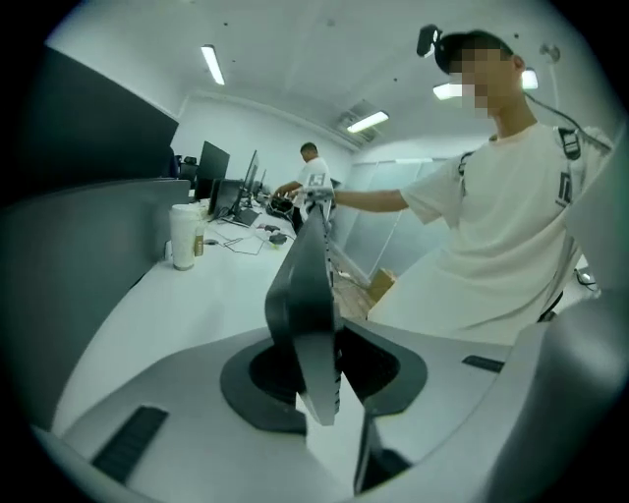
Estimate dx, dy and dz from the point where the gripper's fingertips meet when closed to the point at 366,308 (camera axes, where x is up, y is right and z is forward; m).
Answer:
(-0.839, 0.699, 1.905)

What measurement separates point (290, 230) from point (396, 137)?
3255mm

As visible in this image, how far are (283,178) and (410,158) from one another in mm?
3019

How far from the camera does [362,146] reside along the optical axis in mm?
3665

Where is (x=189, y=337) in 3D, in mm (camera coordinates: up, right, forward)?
(-177, -252, 212)

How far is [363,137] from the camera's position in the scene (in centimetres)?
338.4

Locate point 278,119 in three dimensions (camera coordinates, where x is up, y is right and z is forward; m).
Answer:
(3.363, -1.014, 3.111)

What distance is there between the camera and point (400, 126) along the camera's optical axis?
2.439m

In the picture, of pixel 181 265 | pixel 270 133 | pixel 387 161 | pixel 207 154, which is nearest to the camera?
pixel 181 265

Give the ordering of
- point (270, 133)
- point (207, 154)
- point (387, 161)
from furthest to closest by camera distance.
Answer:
point (270, 133) → point (387, 161) → point (207, 154)

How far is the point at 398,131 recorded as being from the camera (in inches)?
98.19

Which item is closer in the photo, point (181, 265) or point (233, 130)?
point (181, 265)

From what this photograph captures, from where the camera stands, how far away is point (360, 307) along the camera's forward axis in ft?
6.672

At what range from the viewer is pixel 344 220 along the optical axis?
385.3 cm

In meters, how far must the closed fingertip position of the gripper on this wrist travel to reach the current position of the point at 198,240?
0.446

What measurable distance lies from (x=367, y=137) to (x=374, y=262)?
335.8 centimetres

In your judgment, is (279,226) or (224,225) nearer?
(224,225)

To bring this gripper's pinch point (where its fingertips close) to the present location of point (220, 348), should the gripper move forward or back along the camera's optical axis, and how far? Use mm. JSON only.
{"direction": "back", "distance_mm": 50}

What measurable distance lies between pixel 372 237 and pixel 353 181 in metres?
1.952

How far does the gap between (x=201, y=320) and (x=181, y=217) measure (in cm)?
26.1

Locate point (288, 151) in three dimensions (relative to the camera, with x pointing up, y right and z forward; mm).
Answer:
(2556, -769, 3520)

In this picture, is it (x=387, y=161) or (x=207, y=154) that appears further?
(x=387, y=161)

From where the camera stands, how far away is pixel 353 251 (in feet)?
10.920

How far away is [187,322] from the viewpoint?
0.237 meters

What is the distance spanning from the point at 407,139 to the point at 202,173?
338.9cm

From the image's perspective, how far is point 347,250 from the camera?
11.583ft

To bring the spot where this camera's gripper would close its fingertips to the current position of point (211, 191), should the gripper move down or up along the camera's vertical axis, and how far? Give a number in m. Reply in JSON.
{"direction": "up", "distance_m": 0.400}
